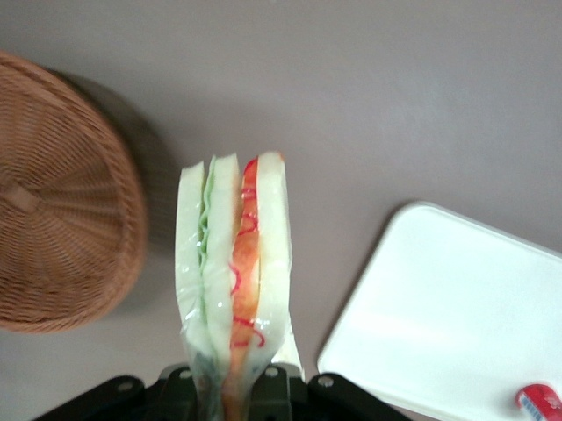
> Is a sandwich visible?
Yes.
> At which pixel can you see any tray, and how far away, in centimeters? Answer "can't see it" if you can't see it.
[456, 324], 42.0 centimetres
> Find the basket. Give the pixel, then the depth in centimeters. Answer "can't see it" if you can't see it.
[61, 210], 37.1 centimetres
